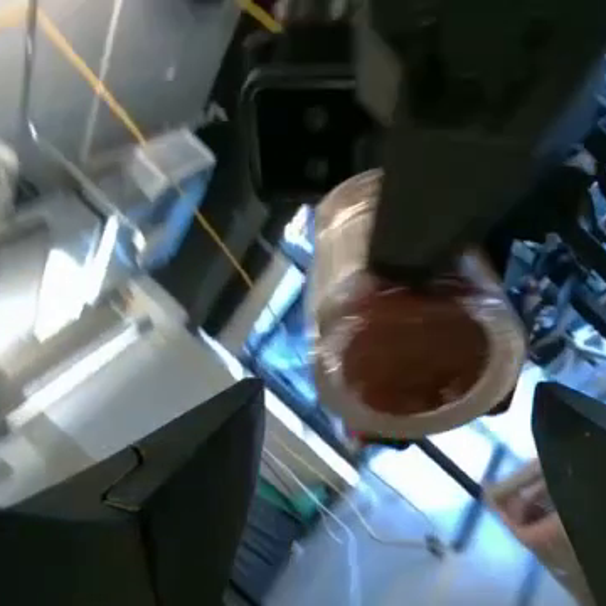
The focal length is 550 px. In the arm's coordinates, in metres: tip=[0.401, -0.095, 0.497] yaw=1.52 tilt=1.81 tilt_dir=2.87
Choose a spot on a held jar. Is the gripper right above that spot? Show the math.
Held jar: at (413, 344)
Going straight down, the gripper lands at: (397, 403)
Offset right in the picture ≈ 0.010 m
Offset up in the picture ≈ -0.008 m (measured in the arm's xy plane; from this camera angle, the point appears above the landing spot)
Picture right, in the arm's axes = (cos(yaw), sin(yaw)) = (cos(1.52), sin(1.52)) = (0.051, 0.999)
Picture up, in the arm's axes = (-sin(yaw), cos(yaw)) = (-0.999, 0.051)
Move = offset right × picture right + offset up × picture up = 0.010 × (0.051, 0.999) + (-0.008) × (-0.999, 0.051) = (0.009, 0.010) m
Target = tip + move = (0.401, -0.095) + (0.009, 0.010) = (0.410, -0.085) m
Distance to move = √(0.009² + 0.010²) = 0.013 m
Lined up (within 0.02 m)? 0.013 < 0.02, so yes
